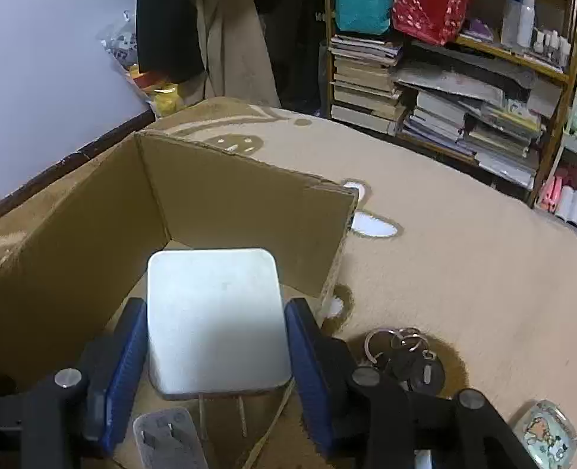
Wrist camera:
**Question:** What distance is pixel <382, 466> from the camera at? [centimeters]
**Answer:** 5.4

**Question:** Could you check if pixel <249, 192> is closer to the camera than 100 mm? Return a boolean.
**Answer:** false

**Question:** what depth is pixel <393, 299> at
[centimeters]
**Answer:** 26.3

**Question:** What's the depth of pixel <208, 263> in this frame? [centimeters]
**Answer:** 12.2

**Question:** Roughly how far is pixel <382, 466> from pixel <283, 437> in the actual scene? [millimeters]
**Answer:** 167

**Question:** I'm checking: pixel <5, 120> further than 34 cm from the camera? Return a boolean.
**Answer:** true

